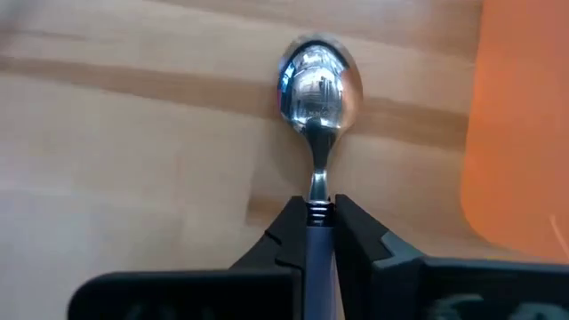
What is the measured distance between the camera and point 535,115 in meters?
0.128

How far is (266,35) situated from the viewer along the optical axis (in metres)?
0.126

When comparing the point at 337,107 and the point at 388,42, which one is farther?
the point at 388,42

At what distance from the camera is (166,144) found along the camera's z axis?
0.115m

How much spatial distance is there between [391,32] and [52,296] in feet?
0.567

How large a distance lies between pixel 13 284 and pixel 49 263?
13 mm

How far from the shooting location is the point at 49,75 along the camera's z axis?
0.117 meters

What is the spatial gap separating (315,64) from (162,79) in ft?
0.209

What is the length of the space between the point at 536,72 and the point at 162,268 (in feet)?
0.599

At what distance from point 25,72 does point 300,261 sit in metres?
0.136

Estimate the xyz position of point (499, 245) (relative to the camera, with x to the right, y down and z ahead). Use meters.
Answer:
(0.086, 0.035, 0.117)

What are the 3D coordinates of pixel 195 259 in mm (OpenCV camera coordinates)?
(-36, 38, 109)

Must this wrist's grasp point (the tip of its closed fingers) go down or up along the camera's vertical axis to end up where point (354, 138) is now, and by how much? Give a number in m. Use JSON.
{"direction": "up", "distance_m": 0.028}

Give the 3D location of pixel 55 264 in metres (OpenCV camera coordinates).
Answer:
(-0.087, 0.039, 0.105)

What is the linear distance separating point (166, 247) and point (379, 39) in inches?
4.93

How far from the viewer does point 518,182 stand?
0.122 meters

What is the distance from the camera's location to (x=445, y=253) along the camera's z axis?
0.115 metres

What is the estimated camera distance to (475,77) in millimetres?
129

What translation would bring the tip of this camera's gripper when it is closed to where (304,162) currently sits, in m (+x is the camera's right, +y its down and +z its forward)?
(-0.005, -0.018, 0.009)

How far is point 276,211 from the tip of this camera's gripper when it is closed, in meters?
0.016

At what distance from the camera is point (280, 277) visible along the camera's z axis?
0.119ft

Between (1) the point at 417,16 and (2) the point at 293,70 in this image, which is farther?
(1) the point at 417,16

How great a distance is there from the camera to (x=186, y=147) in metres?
0.116

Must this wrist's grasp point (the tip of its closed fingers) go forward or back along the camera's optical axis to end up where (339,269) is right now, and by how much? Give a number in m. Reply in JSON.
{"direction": "back", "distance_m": 0.019}
